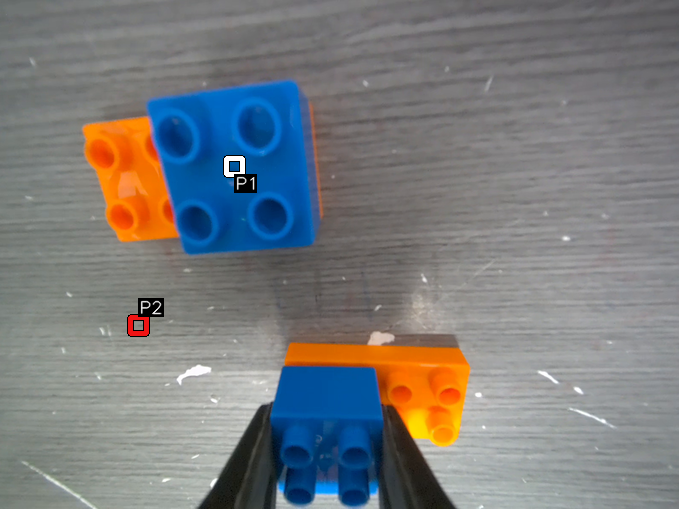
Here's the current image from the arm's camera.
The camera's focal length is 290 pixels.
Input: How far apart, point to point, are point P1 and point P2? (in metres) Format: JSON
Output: {"value_m": 0.085}
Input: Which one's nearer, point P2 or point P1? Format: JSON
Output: {"value": "point P1"}
